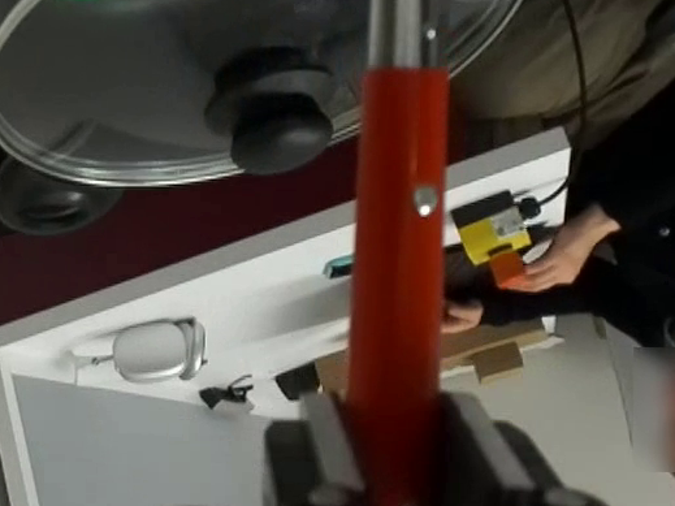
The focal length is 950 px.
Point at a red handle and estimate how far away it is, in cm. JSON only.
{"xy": [393, 407], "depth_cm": 15.7}
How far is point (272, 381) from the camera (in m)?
1.766
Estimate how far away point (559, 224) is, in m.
1.197
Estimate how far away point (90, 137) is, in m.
0.439
